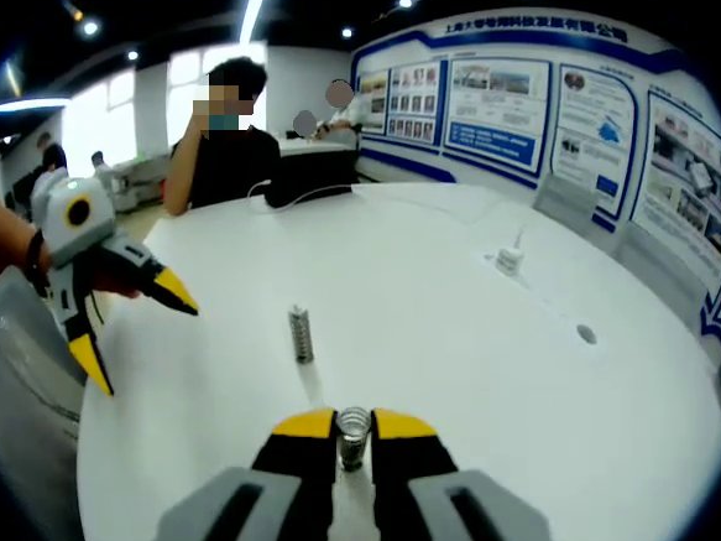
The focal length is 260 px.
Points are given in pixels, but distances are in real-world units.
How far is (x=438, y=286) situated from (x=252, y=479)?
0.308 m

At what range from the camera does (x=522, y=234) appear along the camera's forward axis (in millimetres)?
540

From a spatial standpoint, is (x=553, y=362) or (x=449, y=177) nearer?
(x=553, y=362)

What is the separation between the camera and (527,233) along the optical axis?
1.818ft

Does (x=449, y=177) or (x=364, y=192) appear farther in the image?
(x=449, y=177)

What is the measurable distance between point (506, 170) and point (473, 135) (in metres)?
0.508

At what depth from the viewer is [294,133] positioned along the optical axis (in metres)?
2.901

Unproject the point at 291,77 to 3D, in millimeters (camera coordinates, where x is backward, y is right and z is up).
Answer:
(-3414, -1140, 3308)

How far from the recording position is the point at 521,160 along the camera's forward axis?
175.5 cm

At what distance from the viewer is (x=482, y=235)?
49.4cm

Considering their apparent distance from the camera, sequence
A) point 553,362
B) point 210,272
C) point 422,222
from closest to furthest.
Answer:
point 553,362 < point 210,272 < point 422,222

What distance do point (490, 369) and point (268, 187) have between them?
541 millimetres

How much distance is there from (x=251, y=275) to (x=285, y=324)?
0.110m

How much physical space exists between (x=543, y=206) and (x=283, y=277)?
1.896 m

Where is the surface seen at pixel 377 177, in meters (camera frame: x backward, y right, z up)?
(-3.877, 0.272, 1.450)

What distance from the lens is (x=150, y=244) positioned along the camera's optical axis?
39.5 centimetres

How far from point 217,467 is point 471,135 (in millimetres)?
2770

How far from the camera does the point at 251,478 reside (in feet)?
0.151

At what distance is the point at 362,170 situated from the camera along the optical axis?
13.811 ft

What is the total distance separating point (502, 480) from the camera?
4.69 inches

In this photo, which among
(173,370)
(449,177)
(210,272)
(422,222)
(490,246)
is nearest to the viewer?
(173,370)

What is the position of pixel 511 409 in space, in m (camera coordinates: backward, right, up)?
(-0.173, 0.131, -0.116)
